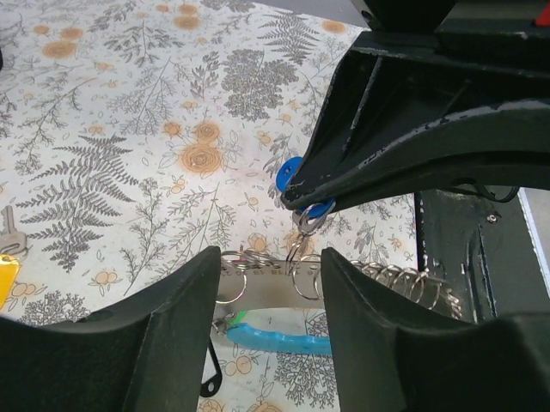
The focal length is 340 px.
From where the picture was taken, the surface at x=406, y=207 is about 35.3 cm away.
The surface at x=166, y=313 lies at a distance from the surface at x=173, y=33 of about 50.9 cm.
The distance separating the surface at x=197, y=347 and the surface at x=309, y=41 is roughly 51.7 cm.
